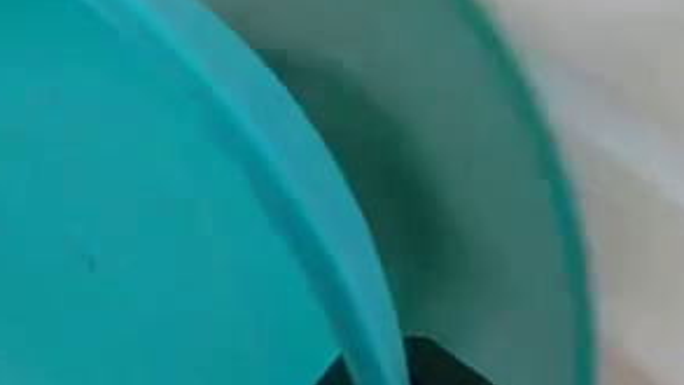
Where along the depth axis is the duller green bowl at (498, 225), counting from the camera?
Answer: 16.9 centimeters
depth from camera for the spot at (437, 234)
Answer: 17.1 centimeters
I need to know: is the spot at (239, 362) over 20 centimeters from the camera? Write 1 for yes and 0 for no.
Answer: 0
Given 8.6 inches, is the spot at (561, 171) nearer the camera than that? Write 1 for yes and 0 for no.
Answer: 1
